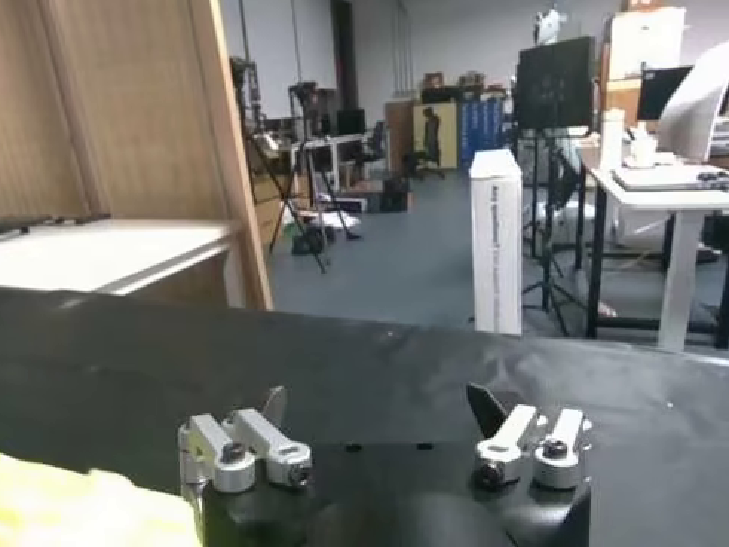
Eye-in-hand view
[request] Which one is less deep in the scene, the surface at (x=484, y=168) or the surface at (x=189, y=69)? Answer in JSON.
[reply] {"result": "surface at (x=484, y=168)"}
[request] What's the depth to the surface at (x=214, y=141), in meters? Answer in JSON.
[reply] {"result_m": 1.58}
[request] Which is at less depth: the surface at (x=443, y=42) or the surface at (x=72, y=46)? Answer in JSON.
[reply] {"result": "surface at (x=72, y=46)"}
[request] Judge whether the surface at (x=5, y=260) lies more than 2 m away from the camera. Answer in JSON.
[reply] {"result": false}
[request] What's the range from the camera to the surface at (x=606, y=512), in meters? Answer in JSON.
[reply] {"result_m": 0.32}
